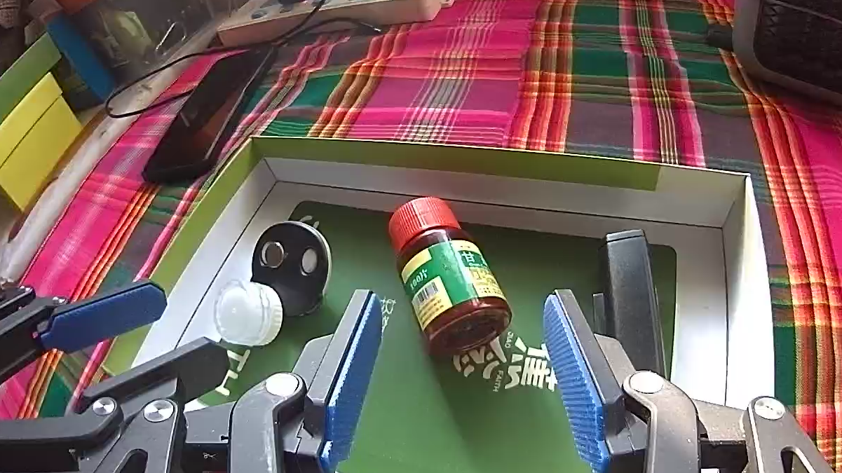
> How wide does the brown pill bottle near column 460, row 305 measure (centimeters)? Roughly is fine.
The true width of the brown pill bottle near column 460, row 305 is 3 cm.
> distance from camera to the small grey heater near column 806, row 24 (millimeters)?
The camera is separated from the small grey heater near column 806, row 24 by 179 mm.
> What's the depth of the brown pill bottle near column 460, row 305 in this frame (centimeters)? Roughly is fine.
Along the camera's viewing axis, the brown pill bottle near column 460, row 305 is 13 cm out.
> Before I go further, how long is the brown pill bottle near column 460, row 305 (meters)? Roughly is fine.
In real life, the brown pill bottle near column 460, row 305 is about 0.06 m long.
